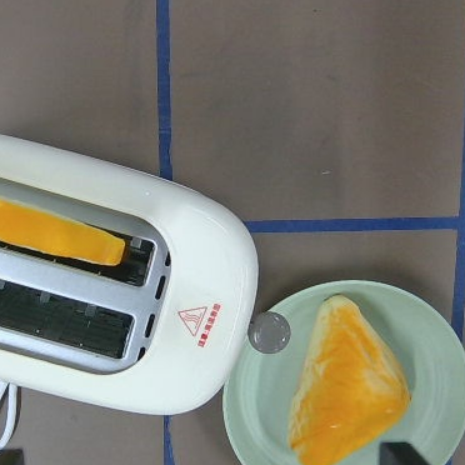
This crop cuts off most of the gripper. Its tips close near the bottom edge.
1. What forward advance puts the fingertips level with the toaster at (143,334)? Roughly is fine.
6in.
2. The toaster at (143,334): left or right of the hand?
Left!
